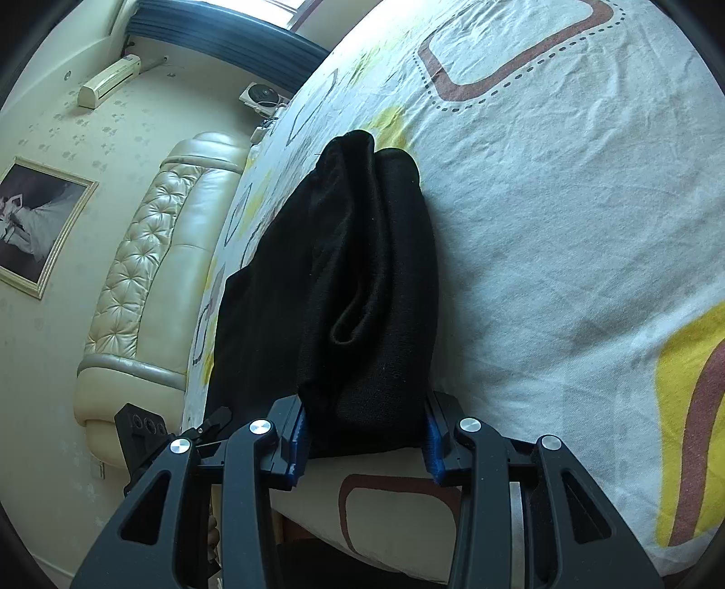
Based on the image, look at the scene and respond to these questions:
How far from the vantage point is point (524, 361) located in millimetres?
91

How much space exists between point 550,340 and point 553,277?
0.96 inches

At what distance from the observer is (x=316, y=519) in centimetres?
15.5

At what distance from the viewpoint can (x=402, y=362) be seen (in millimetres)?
83

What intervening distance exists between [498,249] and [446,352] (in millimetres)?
53

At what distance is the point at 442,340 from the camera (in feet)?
0.410

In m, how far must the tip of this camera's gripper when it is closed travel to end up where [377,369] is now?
0.048

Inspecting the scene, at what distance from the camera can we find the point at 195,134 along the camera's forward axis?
161.6 cm

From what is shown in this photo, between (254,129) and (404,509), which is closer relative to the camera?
(404,509)

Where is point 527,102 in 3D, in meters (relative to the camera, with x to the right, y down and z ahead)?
(0.090, -0.113, 0.104)

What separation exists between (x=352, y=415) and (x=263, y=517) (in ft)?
0.143

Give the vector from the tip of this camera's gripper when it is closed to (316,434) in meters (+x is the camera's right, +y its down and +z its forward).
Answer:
(-0.019, 0.010, -0.038)

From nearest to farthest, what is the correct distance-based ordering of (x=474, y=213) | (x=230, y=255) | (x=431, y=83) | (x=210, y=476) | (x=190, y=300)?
(x=210, y=476) < (x=474, y=213) < (x=431, y=83) < (x=230, y=255) < (x=190, y=300)

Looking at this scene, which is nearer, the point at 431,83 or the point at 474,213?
the point at 474,213

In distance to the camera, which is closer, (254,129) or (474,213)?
(474,213)

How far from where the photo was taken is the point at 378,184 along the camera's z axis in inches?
4.80

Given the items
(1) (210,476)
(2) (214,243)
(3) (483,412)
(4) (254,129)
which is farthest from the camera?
(4) (254,129)

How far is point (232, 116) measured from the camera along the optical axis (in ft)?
6.160

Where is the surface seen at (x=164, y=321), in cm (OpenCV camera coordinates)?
(-86.7, 7.6, 95.9)

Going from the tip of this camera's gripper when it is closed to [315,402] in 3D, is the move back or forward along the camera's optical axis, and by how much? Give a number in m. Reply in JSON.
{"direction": "back", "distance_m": 0.043}

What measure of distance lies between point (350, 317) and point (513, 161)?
0.363ft

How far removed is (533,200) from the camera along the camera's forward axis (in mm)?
100

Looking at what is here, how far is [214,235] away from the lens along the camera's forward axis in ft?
3.962

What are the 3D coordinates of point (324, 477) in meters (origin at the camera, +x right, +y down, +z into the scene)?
(-0.028, 0.119, 0.161)

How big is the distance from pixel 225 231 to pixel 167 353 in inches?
23.51

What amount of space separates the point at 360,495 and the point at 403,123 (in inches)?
10.77

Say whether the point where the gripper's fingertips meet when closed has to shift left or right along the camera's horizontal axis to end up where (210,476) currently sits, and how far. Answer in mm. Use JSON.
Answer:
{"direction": "left", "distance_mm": 46}
